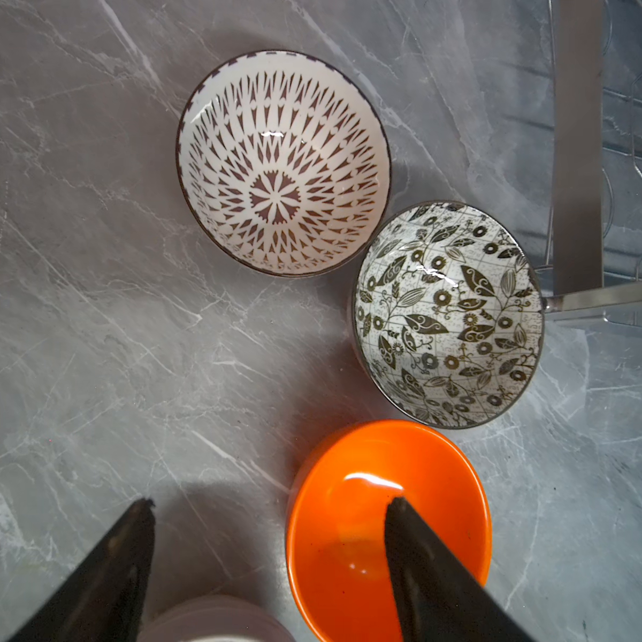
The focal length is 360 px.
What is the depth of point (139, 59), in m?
0.233
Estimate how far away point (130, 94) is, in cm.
23.0
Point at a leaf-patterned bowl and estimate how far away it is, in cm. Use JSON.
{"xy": [445, 299], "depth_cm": 24.4}
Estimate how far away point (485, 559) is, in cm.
18.7
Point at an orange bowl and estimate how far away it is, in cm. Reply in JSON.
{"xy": [374, 462], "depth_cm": 20.7}
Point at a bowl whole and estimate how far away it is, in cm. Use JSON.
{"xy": [281, 141], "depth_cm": 22.6}
